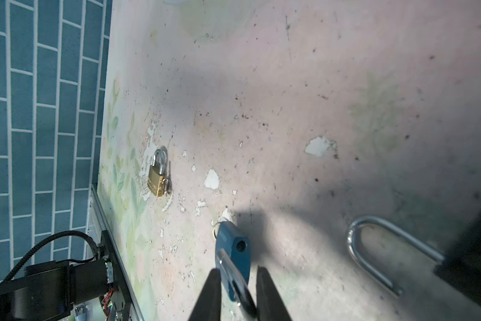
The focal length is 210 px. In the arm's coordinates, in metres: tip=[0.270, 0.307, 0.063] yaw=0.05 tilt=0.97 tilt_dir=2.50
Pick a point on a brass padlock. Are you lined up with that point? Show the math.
Brass padlock: pixel (158, 180)
Where the gripper would land if it went straight down: (234, 278)
Offset right in the image ≈ -0.176 m
Offset up in the image ≈ 0.041 m
Image right, in the arm's axes = (cos(yaw), sin(yaw)) = (cos(0.05), sin(0.05)) = (0.999, 0.050)
Image up, in the arm's axes = (-sin(yaw), cos(yaw)) = (-0.050, 0.999)
Move = offset right × image right + offset up × image up = -0.176 × (0.999, 0.050) + 0.041 × (-0.050, 0.999) = (-0.178, 0.032) m
Target = tip + move = (0.270, 0.307) + (-0.178, 0.032) = (0.092, 0.339) m
Distance to move = √((-0.178)² + 0.032²) = 0.181 m
Lined up (within 0.02 m)? 0.181 ≥ 0.02, so no
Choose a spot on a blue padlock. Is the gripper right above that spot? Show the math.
Blue padlock: pixel (231, 240)
Where the gripper would land if it went straight down: (234, 278)
Offset right in the image ≈ -0.026 m
Offset up in the image ≈ 0.007 m
Image right, in the arm's axes = (cos(yaw), sin(yaw)) = (cos(0.05), sin(0.05)) = (0.999, 0.050)
Image up, in the arm's axes = (-sin(yaw), cos(yaw)) = (-0.050, 0.999)
Move = offset right × image right + offset up × image up = -0.026 × (0.999, 0.050) + 0.007 × (-0.050, 0.999) = (-0.026, 0.006) m
Target = tip + move = (0.270, 0.307) + (-0.026, 0.006) = (0.244, 0.313) m
Distance to move = √((-0.026)² + 0.006²) = 0.027 m
Lined up (within 0.02 m)? 0.027 ≥ 0.02, so no
